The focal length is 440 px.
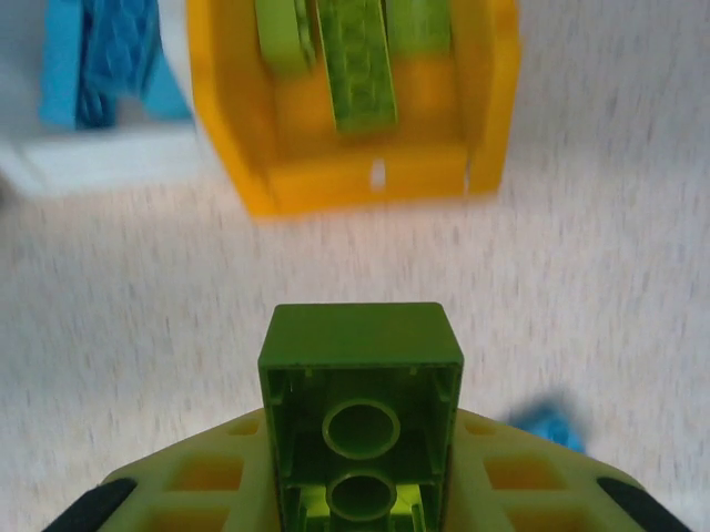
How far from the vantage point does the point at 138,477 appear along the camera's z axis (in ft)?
0.206

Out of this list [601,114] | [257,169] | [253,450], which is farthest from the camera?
[601,114]

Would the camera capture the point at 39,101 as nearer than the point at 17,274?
Yes

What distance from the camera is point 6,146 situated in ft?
0.681

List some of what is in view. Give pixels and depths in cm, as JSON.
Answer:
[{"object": "lime green lego", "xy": [361, 366], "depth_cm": 6.6}, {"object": "yellow-orange bin", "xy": [367, 183], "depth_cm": 19.9}]

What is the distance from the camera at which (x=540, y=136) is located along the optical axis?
0.225 metres

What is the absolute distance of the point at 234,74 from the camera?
181 millimetres

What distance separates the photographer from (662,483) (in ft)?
0.732

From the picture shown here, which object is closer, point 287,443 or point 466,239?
point 287,443

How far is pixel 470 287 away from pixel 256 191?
0.121 m

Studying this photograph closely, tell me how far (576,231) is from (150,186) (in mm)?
238

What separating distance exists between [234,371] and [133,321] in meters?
0.068

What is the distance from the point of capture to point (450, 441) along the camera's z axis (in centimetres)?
7.1

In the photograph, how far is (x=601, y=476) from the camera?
0.063 metres

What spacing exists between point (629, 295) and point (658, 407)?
0.060 metres

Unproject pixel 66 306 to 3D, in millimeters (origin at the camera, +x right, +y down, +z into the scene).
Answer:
(-176, 22, 260)

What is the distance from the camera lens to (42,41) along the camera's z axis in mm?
233

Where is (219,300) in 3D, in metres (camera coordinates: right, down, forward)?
(-0.079, 0.017, 0.249)
